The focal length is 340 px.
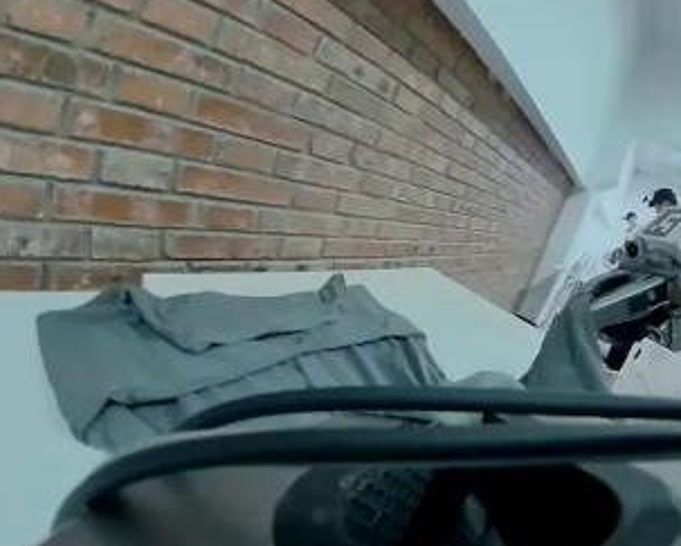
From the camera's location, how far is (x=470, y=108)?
963mm

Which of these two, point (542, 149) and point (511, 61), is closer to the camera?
point (511, 61)

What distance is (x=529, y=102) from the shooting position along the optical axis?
0.96 metres

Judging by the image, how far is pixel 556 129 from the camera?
117.3 centimetres

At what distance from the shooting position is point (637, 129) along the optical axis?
1926 millimetres

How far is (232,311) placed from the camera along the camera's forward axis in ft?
1.61

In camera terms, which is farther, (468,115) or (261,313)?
(468,115)

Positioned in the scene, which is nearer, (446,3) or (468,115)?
(446,3)

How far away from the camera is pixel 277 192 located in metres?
0.70

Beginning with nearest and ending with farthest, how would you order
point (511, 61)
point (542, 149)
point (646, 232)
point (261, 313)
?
point (646, 232)
point (261, 313)
point (511, 61)
point (542, 149)

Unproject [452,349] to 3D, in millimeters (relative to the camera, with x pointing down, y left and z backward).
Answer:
(151, -208, -624)

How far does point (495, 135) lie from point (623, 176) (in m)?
2.36

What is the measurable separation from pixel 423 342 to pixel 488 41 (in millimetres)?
743

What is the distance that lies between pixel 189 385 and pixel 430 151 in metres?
0.85

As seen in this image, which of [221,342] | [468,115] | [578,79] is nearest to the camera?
[221,342]

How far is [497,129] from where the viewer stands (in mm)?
1126

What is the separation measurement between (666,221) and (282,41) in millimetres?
662

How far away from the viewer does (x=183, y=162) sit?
1.836 feet

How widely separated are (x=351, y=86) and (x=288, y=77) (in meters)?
0.15

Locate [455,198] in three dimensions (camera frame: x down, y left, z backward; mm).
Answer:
(-269, -404, -1156)

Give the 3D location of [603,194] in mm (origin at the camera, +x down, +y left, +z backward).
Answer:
(-701, -2345, -2390)

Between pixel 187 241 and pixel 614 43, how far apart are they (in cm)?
227.6

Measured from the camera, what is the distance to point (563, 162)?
1671 millimetres
